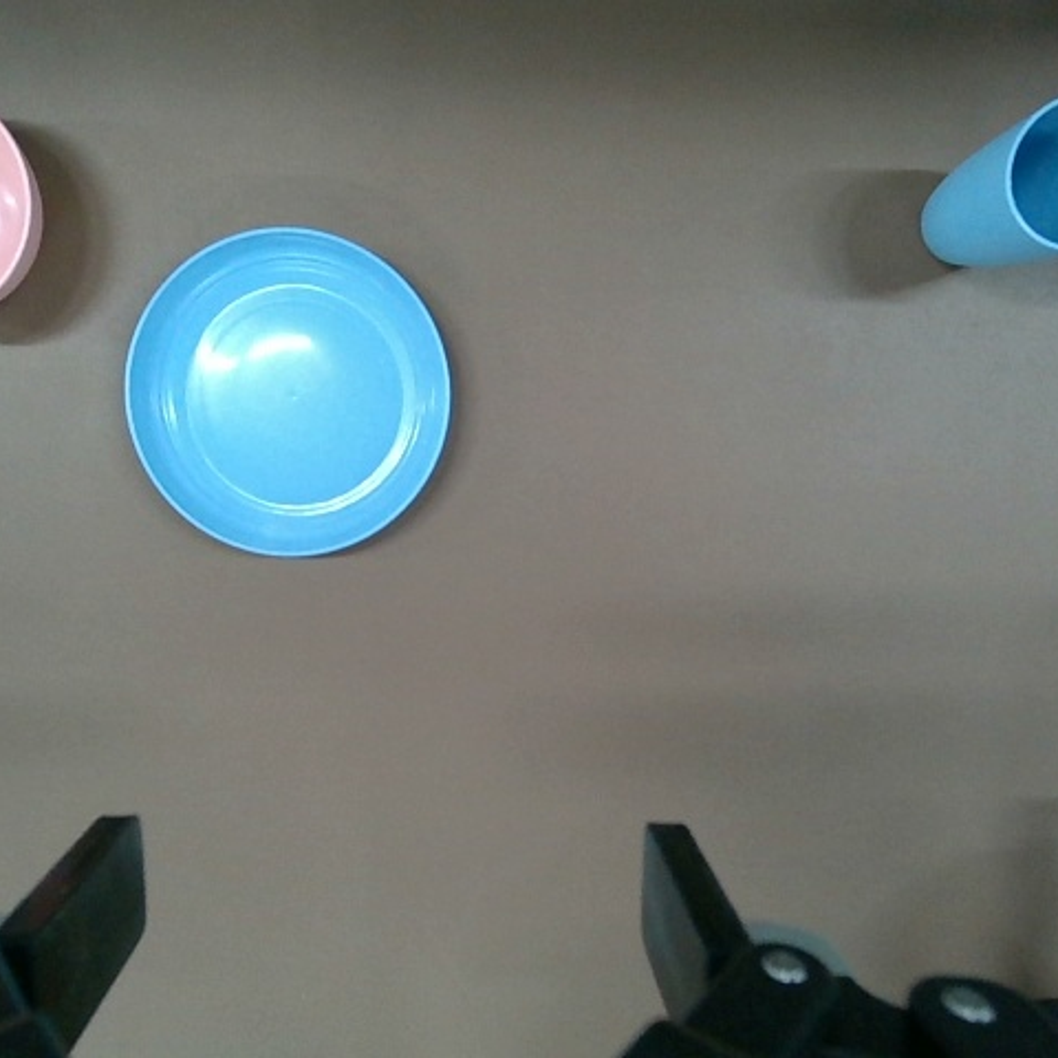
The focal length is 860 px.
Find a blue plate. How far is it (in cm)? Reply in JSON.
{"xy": [287, 386], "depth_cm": 53.9}
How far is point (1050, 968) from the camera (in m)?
0.591
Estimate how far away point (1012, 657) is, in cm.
56.5
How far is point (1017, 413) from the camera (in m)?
0.546
